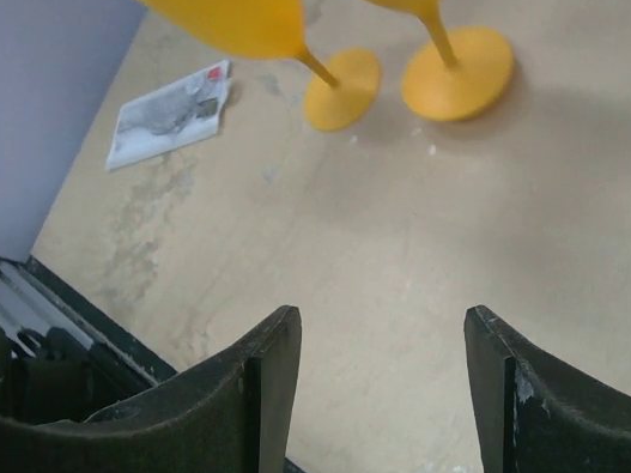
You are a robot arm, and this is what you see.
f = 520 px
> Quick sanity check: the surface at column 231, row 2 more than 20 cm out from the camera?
yes
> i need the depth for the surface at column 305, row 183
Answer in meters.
0.418 m
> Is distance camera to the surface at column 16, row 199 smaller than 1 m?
yes
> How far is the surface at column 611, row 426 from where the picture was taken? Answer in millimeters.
60 mm
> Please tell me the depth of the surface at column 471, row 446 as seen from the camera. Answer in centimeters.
27.3 cm
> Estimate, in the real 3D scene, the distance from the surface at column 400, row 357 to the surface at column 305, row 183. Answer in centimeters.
16.5 cm
